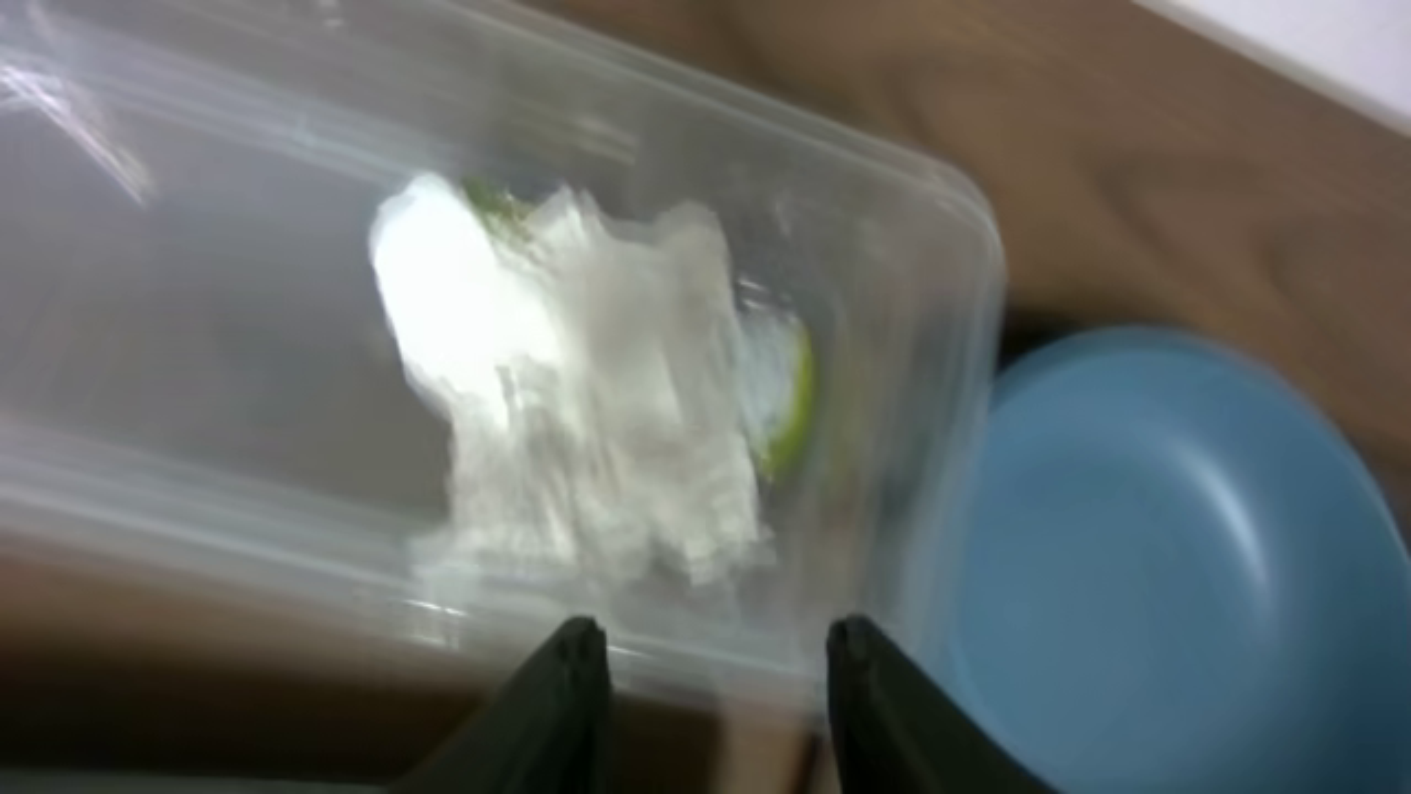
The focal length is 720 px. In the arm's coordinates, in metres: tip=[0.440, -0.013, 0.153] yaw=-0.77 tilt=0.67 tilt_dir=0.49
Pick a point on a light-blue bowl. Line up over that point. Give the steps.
Light-blue bowl: at (1173, 658)
Going straight down, the gripper lands at: (600, 576)
Gap right in the picture ≈ 0.231 m
Gap up in the picture ≈ -0.034 m
Picture right, in the arm's axes = (cos(yaw), sin(yaw)) = (cos(-0.77), sin(-0.77)) = (0.718, -0.696)
Picture up, in the arm's axes = (-sin(yaw), cos(yaw)) = (0.696, 0.718)
Move = gap right × picture right + gap up × picture up = 0.231 × (0.718, -0.696) + (-0.034) × (0.696, 0.718) = (0.142, -0.185) m
Target = tip + move = (0.440, -0.013) + (0.142, -0.185) = (0.582, -0.198) m
Length of the move = √(0.142² + (-0.185)²) = 0.233 m
Already lined up (within 0.02 m)? 0.233 ≥ 0.02, so no
